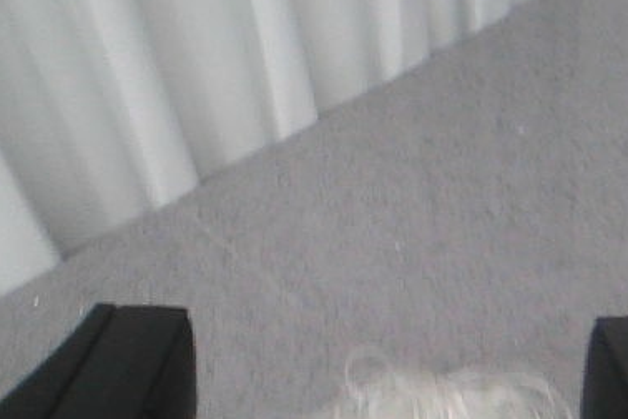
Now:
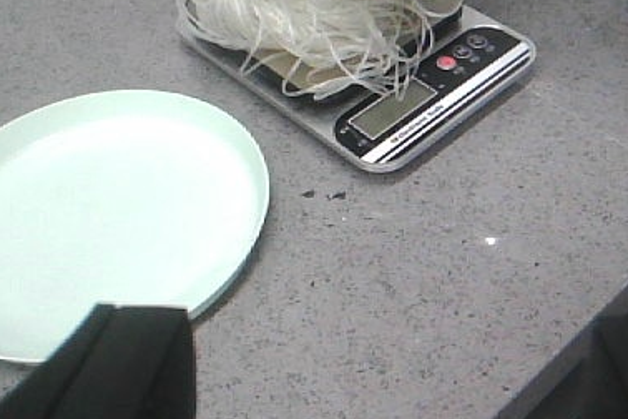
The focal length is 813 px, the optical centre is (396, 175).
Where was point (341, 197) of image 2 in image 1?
out of view
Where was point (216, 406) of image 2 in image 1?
out of view
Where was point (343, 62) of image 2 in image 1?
out of view
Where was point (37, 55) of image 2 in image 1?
out of view
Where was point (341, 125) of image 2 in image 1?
out of view
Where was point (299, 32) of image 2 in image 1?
out of view
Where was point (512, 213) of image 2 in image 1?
out of view
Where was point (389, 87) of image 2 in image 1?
out of view
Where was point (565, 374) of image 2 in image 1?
out of view
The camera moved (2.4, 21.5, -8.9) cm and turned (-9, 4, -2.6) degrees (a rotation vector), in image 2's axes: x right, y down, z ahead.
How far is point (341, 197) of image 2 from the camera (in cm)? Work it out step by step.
In image 1: out of view, so can't triangulate
Depth ≈ 45.1 cm
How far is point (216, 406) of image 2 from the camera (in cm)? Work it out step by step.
In image 1: out of view, so can't triangulate
Depth ≈ 36.8 cm
